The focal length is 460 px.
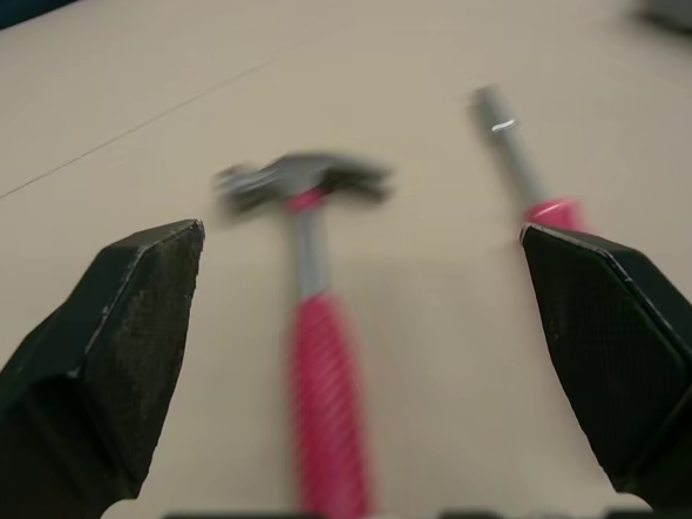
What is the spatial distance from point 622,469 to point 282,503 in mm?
114

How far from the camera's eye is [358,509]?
138mm

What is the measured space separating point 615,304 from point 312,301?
125 mm

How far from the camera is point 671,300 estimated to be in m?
0.06

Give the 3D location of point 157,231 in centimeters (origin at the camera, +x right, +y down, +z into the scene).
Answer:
(-3.5, -0.5, 8.6)

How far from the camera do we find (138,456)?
68 mm

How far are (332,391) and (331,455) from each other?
0.02 m

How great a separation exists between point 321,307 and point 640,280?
125 mm

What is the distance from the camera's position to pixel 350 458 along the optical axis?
14.5 centimetres

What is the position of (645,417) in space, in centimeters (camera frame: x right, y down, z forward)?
(4.2, 2.2, 6.2)

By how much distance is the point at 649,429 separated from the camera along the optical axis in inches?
2.42

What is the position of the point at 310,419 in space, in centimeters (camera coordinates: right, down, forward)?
(-1.2, 5.4, 15.5)

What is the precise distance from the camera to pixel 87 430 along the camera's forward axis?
0.06 meters

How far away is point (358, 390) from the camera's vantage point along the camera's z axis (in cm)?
16.8

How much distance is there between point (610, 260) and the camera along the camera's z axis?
6.9 centimetres

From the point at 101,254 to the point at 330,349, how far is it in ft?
0.35

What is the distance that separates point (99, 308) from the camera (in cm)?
6.1
